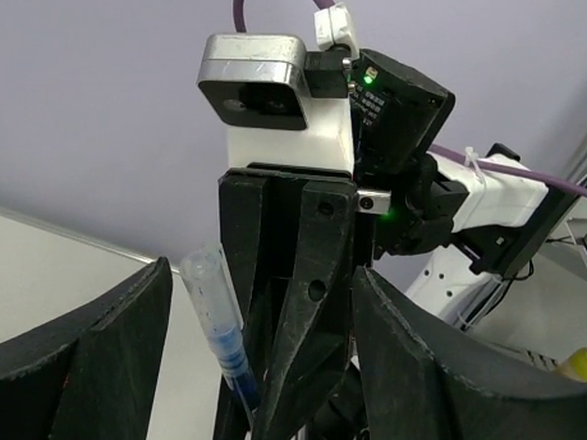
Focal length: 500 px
What's the camera's distance to the point at x=518, y=380? Answer in m. -> 0.069
What's the camera's distance to the point at x=545, y=266? Answer in m. -> 0.997
Estimate depth: the point at x=353, y=122. Answer in m. -> 0.279
Which of these two is further from the camera: the point at x=577, y=91, the point at x=26, y=340? -> point at x=577, y=91
Can you estimate how far the point at x=353, y=122 is from the point at x=473, y=108? Answer in m. -> 0.565
